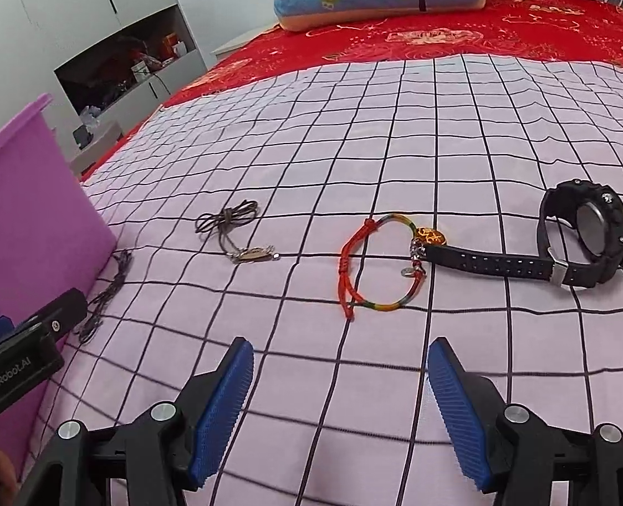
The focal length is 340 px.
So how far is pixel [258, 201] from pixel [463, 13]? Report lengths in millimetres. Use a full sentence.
As the crow flies, pixel [258, 201] to pixel [463, 13] is 911 mm.
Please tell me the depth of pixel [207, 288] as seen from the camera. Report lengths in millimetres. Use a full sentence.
As far as I can tell, pixel [207, 288] is 249 mm from the camera.
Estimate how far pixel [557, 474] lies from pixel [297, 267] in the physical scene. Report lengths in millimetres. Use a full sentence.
distance from pixel [297, 267] to pixel [557, 474] is roughly 203 mm
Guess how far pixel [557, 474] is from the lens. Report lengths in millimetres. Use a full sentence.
Looking through the camera, pixel [557, 474] is about 52 mm away.
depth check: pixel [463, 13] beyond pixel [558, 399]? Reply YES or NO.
YES
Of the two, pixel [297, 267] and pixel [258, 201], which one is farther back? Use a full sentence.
Of pixel [297, 267] and pixel [258, 201], the more distant from the viewpoint is pixel [258, 201].
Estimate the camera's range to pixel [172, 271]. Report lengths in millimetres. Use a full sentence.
The camera sees pixel [172, 271] at a depth of 274 mm.
